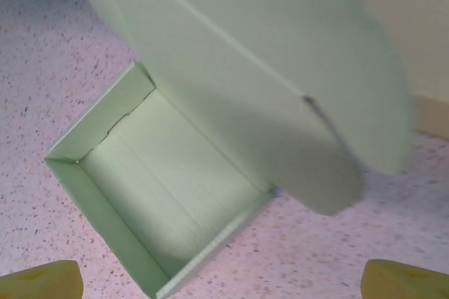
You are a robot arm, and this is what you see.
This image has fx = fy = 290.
> Suppose the picture were reflected as in a mirror. Where would the tan card near 434,114 sit relative to the gripper, right or left?
Left.
> To set a sponge in the opposite half of the image from the tan card near 434,114, should the robot put it in the right or left half?
Left.
